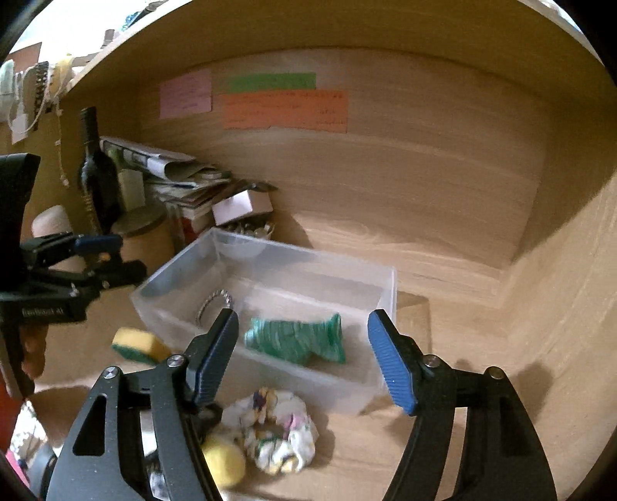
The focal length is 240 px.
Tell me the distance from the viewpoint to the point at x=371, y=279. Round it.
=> In camera coordinates, the point at x=371, y=279 has a depth of 27 cm.
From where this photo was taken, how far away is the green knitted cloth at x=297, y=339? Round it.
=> From the viewpoint of this photo, the green knitted cloth at x=297, y=339 is 23 cm away.
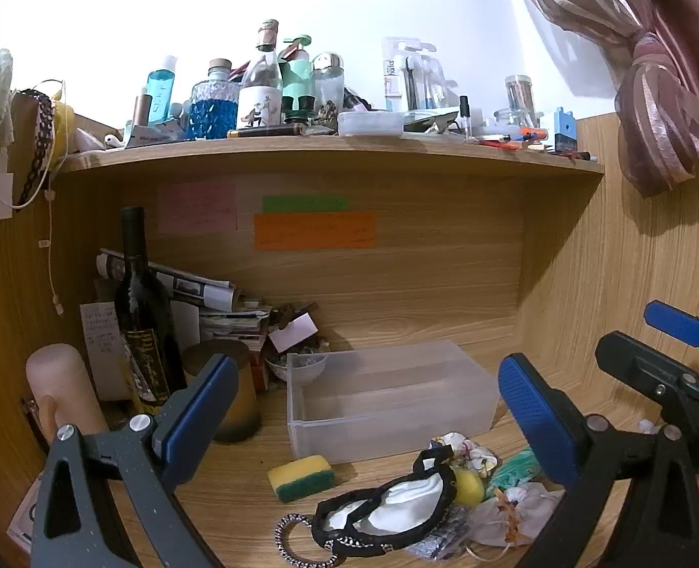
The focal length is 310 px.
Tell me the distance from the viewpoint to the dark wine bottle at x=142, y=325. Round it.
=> In camera coordinates, the dark wine bottle at x=142, y=325 has a depth of 28 cm.
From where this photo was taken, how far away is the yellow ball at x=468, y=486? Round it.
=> From the viewpoint of this photo, the yellow ball at x=468, y=486 is 23 cm away.
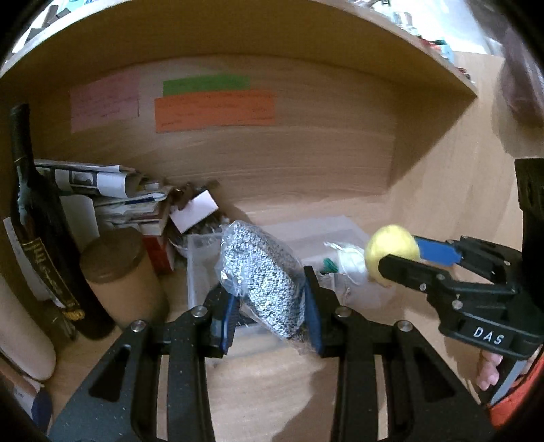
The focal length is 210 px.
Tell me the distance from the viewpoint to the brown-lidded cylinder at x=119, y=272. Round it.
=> In camera coordinates, the brown-lidded cylinder at x=119, y=272 has a depth of 16 cm.
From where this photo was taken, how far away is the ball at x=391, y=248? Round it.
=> From the viewpoint of this photo, the ball at x=391, y=248 is 14 cm away.
